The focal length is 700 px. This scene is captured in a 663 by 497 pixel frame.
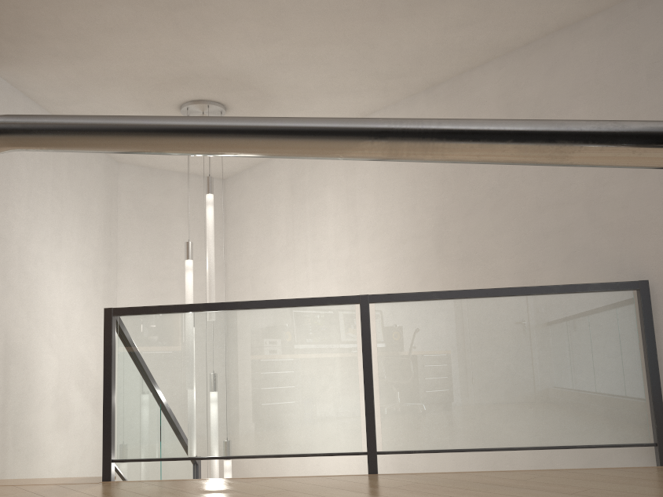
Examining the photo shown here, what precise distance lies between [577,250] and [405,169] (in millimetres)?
1661

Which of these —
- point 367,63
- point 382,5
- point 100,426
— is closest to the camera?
point 382,5

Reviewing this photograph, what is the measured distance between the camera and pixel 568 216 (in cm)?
440

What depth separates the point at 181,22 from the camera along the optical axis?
4.23 m

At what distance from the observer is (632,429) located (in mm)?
3796

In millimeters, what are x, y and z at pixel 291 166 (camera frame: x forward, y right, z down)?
(6751, -392, -791)

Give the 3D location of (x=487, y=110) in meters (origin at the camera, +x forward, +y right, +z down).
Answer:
(4.96, 1.11, -0.98)

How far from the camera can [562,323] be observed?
154 inches

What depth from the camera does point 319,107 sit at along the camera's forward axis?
5703 mm

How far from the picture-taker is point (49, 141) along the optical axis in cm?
25

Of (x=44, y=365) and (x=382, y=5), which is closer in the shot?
(x=382, y=5)

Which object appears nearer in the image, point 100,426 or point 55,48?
point 55,48

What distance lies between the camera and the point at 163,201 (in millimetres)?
7182

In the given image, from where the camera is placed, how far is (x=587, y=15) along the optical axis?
14.4 ft

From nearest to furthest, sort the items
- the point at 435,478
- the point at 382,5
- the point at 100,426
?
1. the point at 435,478
2. the point at 382,5
3. the point at 100,426

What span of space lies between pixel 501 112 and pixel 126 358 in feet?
9.76

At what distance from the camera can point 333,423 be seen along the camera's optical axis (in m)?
3.95

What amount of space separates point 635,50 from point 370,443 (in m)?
2.77

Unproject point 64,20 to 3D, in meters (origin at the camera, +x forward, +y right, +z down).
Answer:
(4.15, -1.59, -1.36)

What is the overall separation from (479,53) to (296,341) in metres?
2.40

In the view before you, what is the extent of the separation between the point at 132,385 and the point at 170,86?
89.7 inches

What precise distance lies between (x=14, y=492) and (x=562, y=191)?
3662 mm
